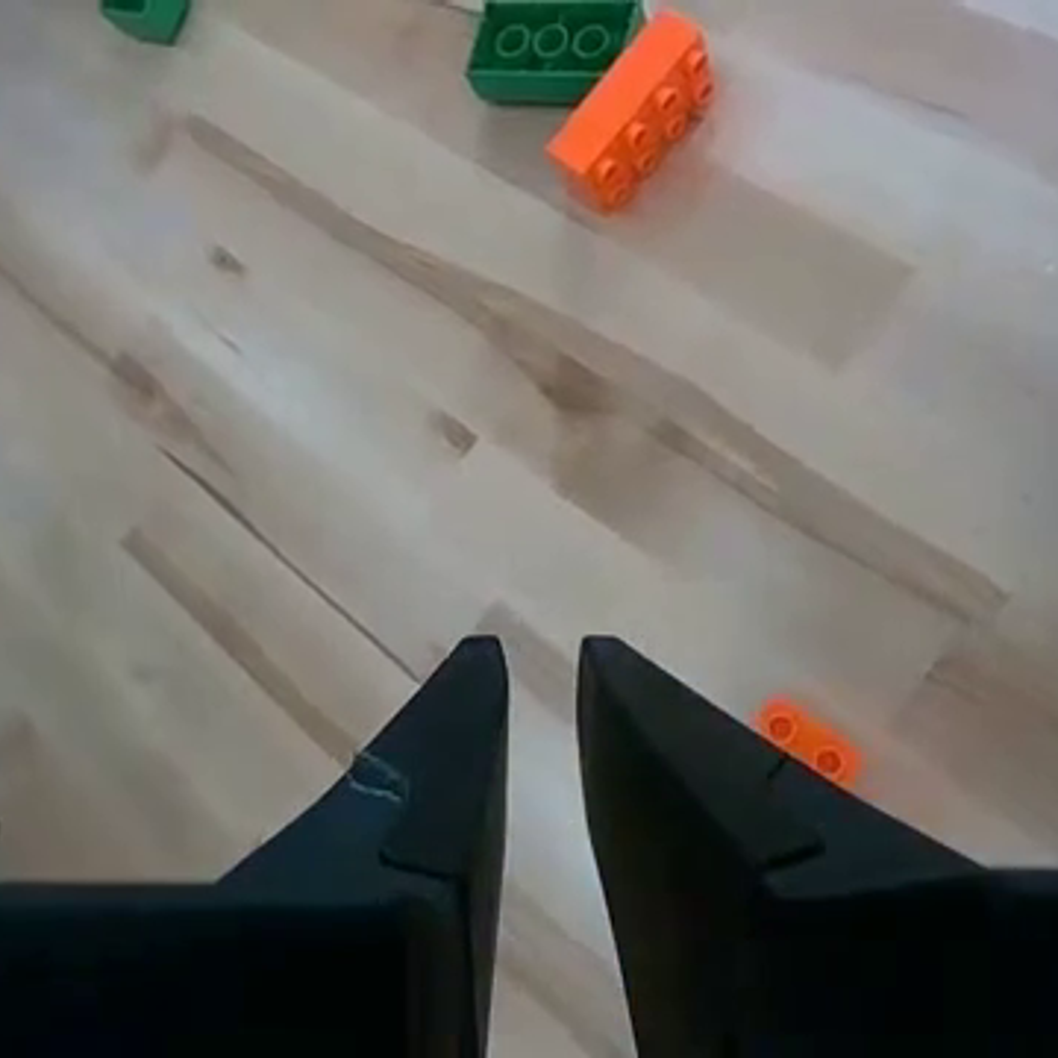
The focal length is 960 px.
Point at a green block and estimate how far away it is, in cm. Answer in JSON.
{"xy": [548, 45], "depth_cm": 36.4}
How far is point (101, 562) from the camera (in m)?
0.421
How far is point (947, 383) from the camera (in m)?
0.307
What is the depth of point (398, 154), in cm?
40.2
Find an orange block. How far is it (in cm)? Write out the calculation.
Position in the image: (633, 119)
Endpoints: (600, 80), (678, 143)
Span in the image = sqrt((678 - 600)^2 + (143 - 80)^2) = 100 px
Real span ≈ 3.7 cm
Depth = focal length * real span / span in the image = 960 * 3.7 / 100 = 35.5 cm
